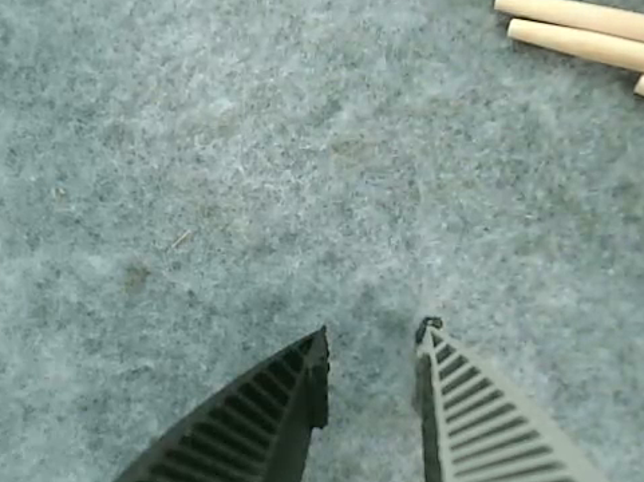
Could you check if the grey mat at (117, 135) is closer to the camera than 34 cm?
Yep
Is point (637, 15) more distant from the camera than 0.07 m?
Yep
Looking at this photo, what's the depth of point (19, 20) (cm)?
I'd estimate 14.8 cm.
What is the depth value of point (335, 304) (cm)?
Looks like 13.1 cm.
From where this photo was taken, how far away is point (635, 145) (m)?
Roughly 0.124 m from the viewpoint.
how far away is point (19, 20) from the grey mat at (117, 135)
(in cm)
roughly 3.8 cm
